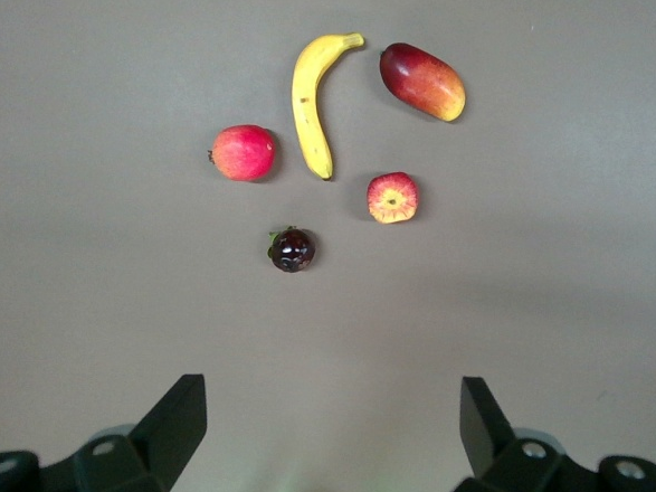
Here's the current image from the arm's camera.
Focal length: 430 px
**In image terms, is the smooth red fruit located at <245, 152> left of the end effector? Yes or no?**
yes

**Follow the gripper's pointing line: does it get within 3 cm of the small dark round fruit located at <293, 249>? Yes or no?**
no

**Question for the scene: gripper goes 17 cm ahead in its facing direction — is the small dark round fruit located at <293, 249> still beyond it? Yes or no?**
yes

**Should the TCP slide left or right to align with the streaked red apple located at <393, 199>? Tell me briefly.**
Right for the streaked red apple located at <393, 199>.

**Is the red-yellow mango-like fruit located at <424, 82> right of the gripper or left of it? Tell me briefly.**
Right, no doubt.

**Distance from the jaw tips to the streaked red apple located at <393, 199> along the approach axis? Tell me briefly.**
38.9 cm.

